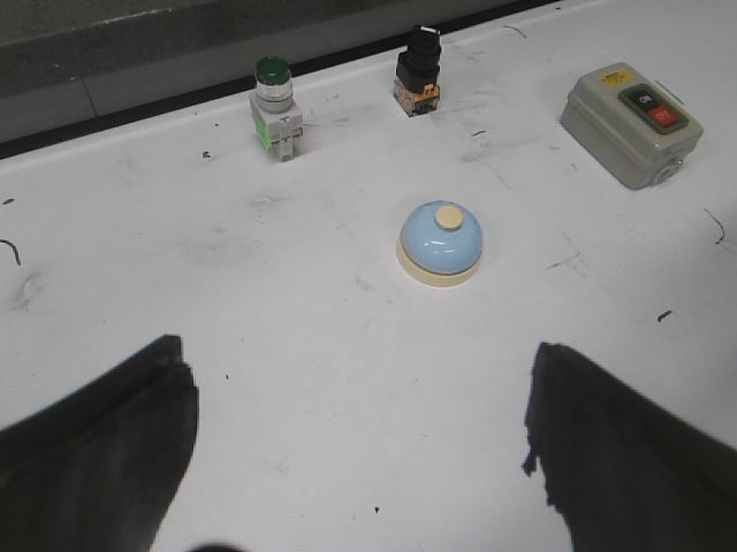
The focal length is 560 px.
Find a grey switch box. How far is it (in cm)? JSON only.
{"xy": [617, 114], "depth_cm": 45.2}
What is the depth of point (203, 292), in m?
0.388
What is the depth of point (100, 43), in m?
0.403
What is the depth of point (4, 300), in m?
0.373
